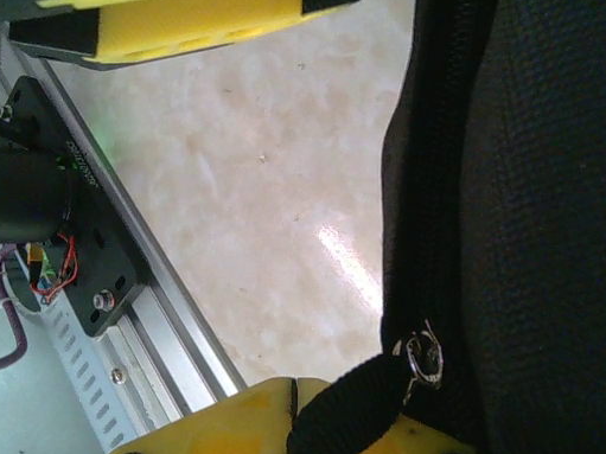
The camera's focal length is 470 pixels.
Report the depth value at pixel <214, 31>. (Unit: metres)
The depth is 0.096 m.

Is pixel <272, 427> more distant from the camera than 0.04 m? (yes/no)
Yes

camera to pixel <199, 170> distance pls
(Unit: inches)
I'd say 10.3 in.

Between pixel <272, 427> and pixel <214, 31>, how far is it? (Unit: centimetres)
The distance is about 7.7 cm.

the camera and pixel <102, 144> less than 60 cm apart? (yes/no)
Yes

